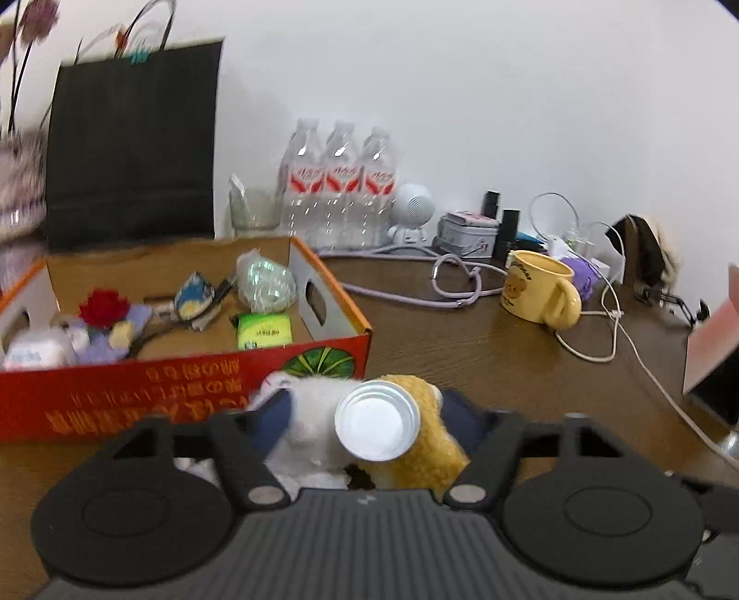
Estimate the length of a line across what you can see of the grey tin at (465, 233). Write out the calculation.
Real size ≈ 12.4 cm
Edge pixels: (437, 227), (495, 241)
Apparent size = sqrt((495 - 437)^2 + (241 - 227)^2) = 60 px
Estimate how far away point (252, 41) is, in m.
0.391
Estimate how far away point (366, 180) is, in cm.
54.0
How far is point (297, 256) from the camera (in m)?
0.382
